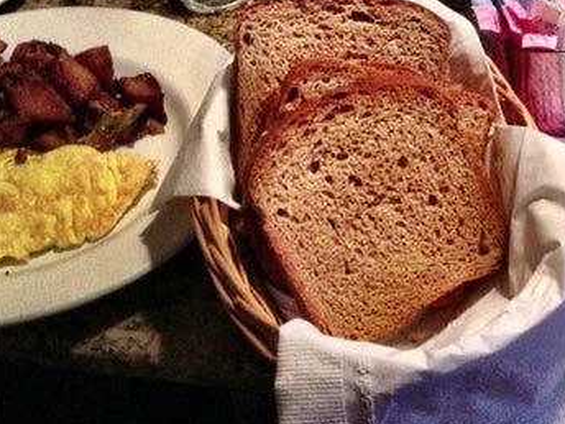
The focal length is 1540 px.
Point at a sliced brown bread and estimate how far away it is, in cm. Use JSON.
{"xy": [373, 204], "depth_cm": 72.0}
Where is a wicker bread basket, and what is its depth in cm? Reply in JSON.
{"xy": [248, 275], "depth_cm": 69.7}
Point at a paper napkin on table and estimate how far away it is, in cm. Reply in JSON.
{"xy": [490, 355], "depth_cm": 62.5}
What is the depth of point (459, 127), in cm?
72.5
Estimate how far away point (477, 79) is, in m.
0.76
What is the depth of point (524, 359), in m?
0.63
